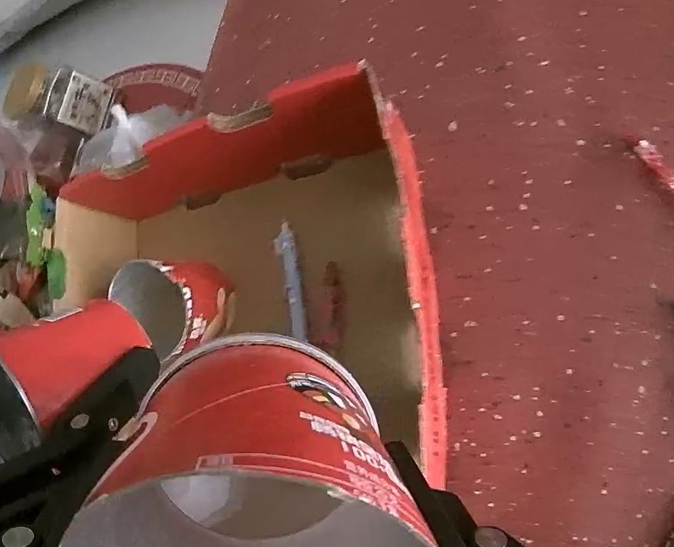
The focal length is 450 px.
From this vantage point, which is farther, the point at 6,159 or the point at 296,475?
the point at 6,159

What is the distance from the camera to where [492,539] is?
0.073m

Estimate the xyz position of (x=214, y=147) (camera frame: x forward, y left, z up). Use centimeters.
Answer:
(27.1, 7.4, 8.1)

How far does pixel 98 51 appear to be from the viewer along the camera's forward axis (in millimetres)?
1292

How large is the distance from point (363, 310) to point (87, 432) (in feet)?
0.630

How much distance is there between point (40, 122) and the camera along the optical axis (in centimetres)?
58.3

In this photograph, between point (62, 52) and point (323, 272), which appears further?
point (62, 52)

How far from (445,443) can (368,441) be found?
18.3cm

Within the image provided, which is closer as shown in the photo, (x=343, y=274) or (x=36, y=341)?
(x=36, y=341)

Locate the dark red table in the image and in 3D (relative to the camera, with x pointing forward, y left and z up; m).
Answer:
(545, 123), at (0.260, -0.137, 0.098)

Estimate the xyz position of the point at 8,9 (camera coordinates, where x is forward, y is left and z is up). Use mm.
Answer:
(1149, 1136, 1056)

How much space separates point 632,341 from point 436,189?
0.153 metres

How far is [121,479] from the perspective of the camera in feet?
0.206

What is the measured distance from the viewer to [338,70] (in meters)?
0.216

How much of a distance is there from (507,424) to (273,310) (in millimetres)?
172

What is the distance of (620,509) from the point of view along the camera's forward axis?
0.206m

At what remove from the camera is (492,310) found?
25.9 centimetres

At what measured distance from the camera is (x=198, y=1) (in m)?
1.123
